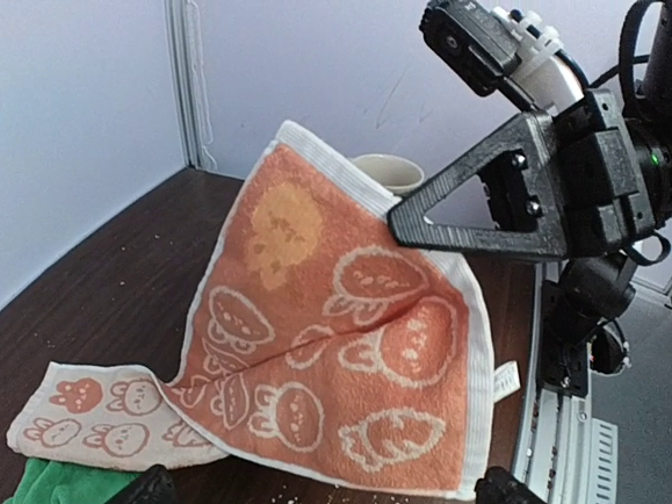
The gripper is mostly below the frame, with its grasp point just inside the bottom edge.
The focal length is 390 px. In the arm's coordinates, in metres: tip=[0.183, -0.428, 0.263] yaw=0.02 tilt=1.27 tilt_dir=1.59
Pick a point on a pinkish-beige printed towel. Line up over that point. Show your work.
Pinkish-beige printed towel: pixel (337, 362)
Spot straight below the gripper: below the picture
Gap right in the picture ≈ 0.007 m
Gap up in the picture ≈ 0.086 m
Picture right, in the arm's axes = (cos(yaw), sin(yaw)) = (cos(0.02), sin(0.02)) = (1.000, 0.020)
Picture up, in the arm's axes = (-sin(yaw), cos(yaw)) = (-0.020, 1.000)
Move = gap right × picture right + gap up × picture up = 0.007 × (1.000, 0.020) + 0.086 × (-0.020, 1.000) = (0.005, 0.086) m
Goal = tip + move = (0.183, -0.428) + (0.005, 0.086) = (0.188, -0.342) m
Distance to move = √(0.005² + 0.086²) = 0.086 m
Lined up to begin with (within 0.02 m)? 0.086 ≥ 0.02, so no
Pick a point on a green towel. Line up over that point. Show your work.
Green towel: pixel (58, 494)
Spot straight below the gripper: below the picture
Gap right in the picture ≈ -0.227 m
Gap up in the picture ≈ 0.037 m
Picture right, in the arm's axes = (cos(yaw), sin(yaw)) = (cos(0.02), sin(0.02)) = (1.000, 0.020)
Picture up, in the arm's axes = (-sin(yaw), cos(yaw)) = (-0.020, 1.000)
Move = gap right × picture right + gap up × picture up = -0.227 × (1.000, 0.020) + 0.037 × (-0.020, 1.000) = (-0.228, 0.032) m
Goal = tip + move = (0.183, -0.428) + (-0.228, 0.032) = (-0.045, -0.396) m
Distance to move = √((-0.228)² + 0.032²) = 0.230 m
Lined up to begin with (within 0.02 m)? 0.230 ≥ 0.02, so no
